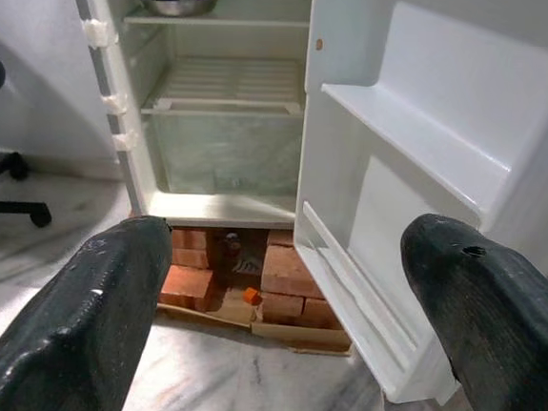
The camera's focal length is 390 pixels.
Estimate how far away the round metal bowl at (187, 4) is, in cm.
69.6
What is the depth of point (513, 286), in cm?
6.6
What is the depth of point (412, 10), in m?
0.46
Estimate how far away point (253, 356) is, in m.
0.88
